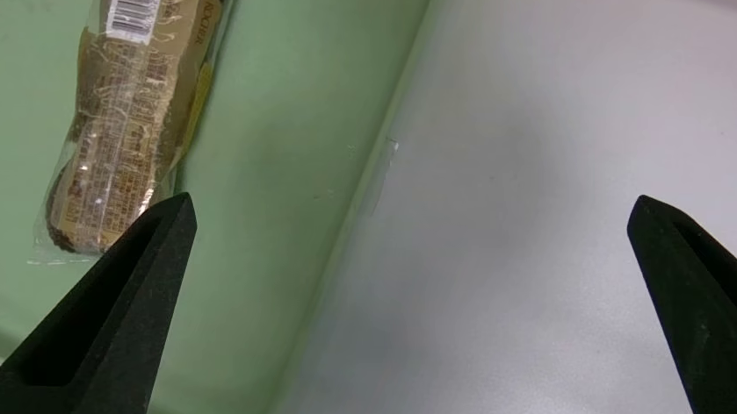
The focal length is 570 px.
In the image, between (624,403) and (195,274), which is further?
(195,274)

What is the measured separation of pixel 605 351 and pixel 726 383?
0.135 meters

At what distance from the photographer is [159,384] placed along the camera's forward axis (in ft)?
0.744

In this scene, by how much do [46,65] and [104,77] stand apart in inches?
2.37

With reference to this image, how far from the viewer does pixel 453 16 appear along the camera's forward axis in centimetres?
22.6

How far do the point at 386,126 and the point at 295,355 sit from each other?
3.80 inches

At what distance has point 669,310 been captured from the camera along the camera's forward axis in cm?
9.8

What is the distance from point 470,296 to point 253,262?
0.282 feet

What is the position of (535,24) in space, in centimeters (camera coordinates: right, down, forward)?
(6.3, -6.9, 22.1)

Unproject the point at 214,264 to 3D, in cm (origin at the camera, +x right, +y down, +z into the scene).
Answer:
(-6.2, 2.3, 22.8)

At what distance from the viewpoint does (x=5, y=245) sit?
0.240 meters

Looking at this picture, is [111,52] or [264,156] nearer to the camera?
[111,52]

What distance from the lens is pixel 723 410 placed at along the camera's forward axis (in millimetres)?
81

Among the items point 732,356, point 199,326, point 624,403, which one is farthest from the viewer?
point 199,326

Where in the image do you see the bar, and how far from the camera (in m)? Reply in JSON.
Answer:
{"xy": [132, 96], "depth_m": 0.205}

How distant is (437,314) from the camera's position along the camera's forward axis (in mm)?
216

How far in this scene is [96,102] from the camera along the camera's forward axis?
0.674 ft

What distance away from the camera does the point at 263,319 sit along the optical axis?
0.734ft
